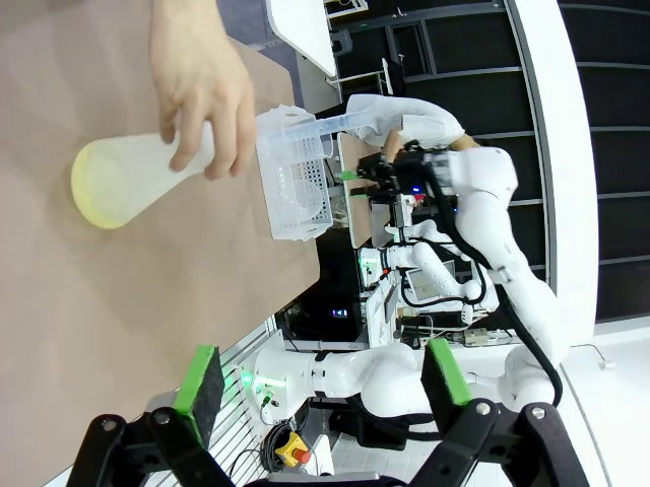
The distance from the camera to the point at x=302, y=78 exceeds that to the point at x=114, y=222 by 3.16 m.
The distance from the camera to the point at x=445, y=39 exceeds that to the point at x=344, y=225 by 2.09 m.
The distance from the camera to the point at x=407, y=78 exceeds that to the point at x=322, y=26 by 3.08 m.
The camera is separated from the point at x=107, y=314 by 0.37 m.
